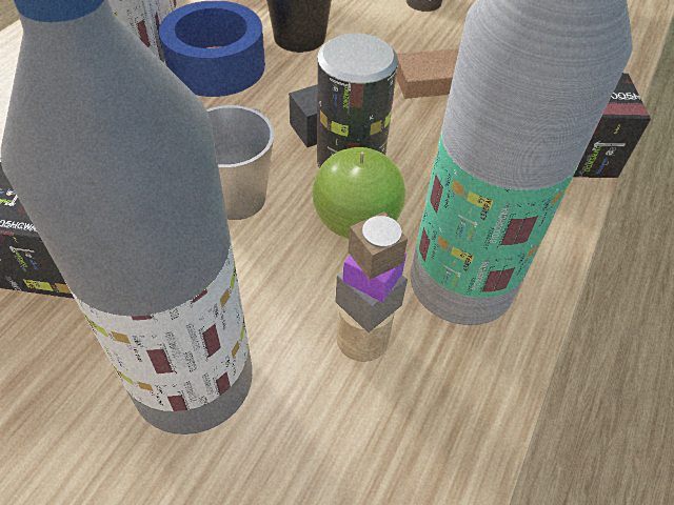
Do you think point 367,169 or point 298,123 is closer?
point 367,169

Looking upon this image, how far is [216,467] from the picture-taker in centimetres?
40.6

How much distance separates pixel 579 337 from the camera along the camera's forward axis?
58.64 inches

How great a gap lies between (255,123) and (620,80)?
1.115 ft

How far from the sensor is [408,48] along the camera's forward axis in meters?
0.710

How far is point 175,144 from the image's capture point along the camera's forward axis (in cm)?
24.3

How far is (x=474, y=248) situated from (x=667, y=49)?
2.311 m

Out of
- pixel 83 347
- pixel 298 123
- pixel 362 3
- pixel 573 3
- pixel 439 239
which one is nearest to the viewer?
pixel 573 3

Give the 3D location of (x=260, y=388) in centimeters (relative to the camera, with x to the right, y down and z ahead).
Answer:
(-5.6, 10.0, 44.1)

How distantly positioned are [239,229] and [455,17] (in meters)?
0.423

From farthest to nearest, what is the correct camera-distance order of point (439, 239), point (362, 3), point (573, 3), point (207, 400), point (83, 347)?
point (362, 3)
point (83, 347)
point (439, 239)
point (207, 400)
point (573, 3)

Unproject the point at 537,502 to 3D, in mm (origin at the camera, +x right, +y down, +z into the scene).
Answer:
(413, 515, 1245)

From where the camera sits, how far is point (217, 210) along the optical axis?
289 mm

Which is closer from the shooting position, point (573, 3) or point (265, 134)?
point (573, 3)

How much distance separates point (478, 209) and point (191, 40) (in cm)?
44.4

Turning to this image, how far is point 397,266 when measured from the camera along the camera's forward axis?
385 mm

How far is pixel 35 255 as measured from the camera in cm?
44.0

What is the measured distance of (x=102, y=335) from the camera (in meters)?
0.324

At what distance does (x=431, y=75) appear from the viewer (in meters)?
0.642

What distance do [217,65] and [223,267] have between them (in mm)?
363

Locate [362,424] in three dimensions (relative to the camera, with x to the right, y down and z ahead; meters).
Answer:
(0.018, 0.122, 0.427)

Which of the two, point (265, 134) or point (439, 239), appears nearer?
point (439, 239)

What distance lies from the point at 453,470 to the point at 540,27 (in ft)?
0.928
